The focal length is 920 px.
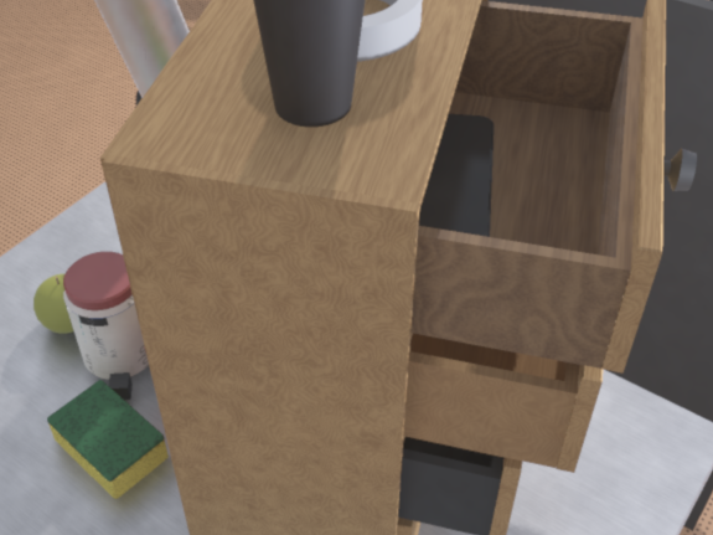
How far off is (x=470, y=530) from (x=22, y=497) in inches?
17.08

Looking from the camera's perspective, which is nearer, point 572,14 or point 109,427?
point 572,14

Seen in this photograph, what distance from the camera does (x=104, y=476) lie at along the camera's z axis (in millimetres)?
843

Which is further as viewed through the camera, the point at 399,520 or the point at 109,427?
the point at 109,427

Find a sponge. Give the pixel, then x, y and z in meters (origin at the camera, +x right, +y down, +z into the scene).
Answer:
(108, 438), at (-0.237, 0.164, 0.871)

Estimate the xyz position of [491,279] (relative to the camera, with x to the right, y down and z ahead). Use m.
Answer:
(0.076, 0.007, 0.526)

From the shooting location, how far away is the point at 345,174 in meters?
0.510

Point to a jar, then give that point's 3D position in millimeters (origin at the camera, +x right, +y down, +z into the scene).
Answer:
[104, 314], at (-247, 46, 893)

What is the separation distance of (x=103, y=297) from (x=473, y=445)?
419mm

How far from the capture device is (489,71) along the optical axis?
73.4 centimetres

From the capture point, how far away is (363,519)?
0.719m

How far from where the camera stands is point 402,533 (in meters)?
0.739

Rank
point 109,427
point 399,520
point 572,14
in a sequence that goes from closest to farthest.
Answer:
point 572,14 < point 399,520 < point 109,427

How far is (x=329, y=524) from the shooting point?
0.737 m

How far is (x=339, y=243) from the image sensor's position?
20.37 inches

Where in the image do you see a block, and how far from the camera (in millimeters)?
[122, 385], 938 millimeters

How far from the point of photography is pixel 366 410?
2.032 feet

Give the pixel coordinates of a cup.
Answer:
(310, 22)

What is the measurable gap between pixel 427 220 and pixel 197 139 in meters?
0.177

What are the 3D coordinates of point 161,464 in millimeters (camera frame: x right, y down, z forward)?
(-191, 193, 894)

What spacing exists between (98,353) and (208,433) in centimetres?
28.9
